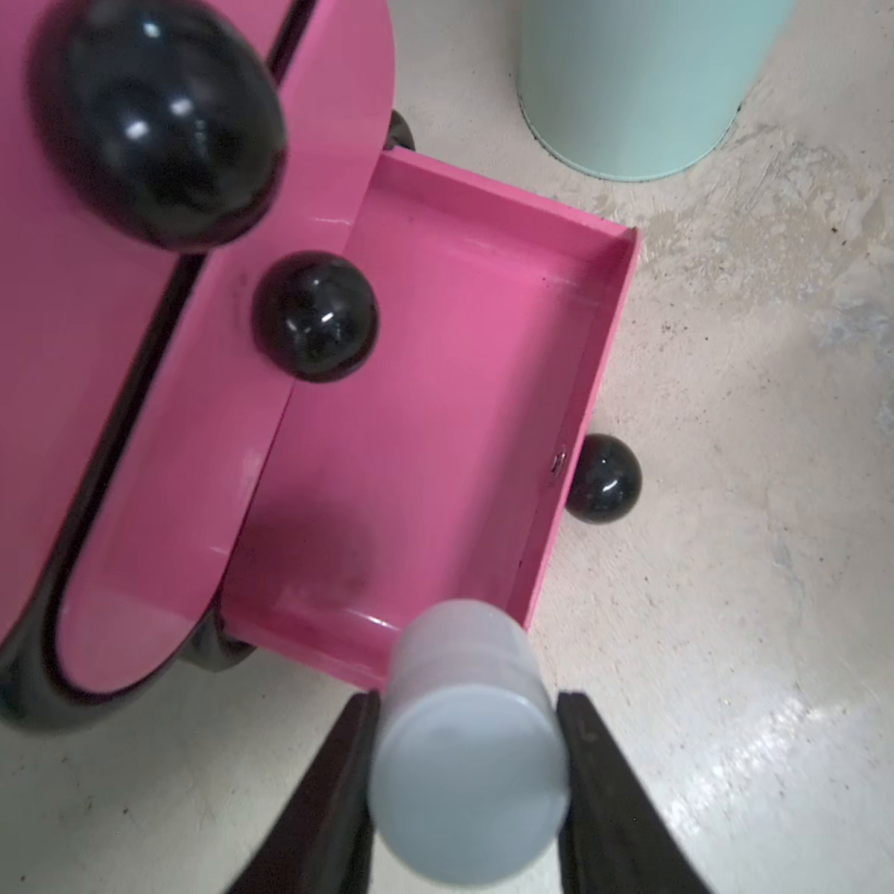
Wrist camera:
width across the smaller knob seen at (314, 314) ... 3 cm
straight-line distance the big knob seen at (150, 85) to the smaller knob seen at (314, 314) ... 6 cm
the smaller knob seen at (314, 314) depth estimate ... 11 cm
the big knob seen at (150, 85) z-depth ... 6 cm
